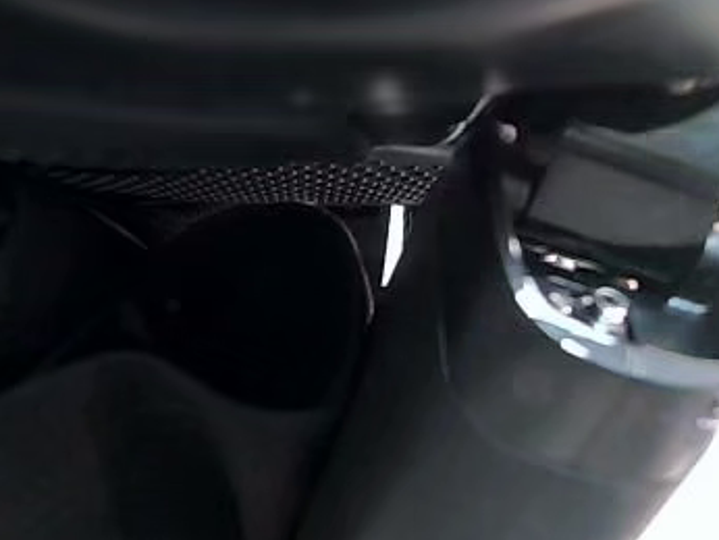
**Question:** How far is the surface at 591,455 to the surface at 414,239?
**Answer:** Approx. 0.028 metres

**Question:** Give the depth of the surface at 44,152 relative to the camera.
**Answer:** Approx. 0.063 metres

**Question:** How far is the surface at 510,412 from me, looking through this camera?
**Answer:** Approx. 0.059 metres

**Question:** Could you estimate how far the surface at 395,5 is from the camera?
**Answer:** Approx. 0.049 metres

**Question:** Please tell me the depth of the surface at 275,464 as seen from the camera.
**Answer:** Approx. 0.072 metres

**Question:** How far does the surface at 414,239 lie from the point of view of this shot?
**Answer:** Approx. 0.070 metres

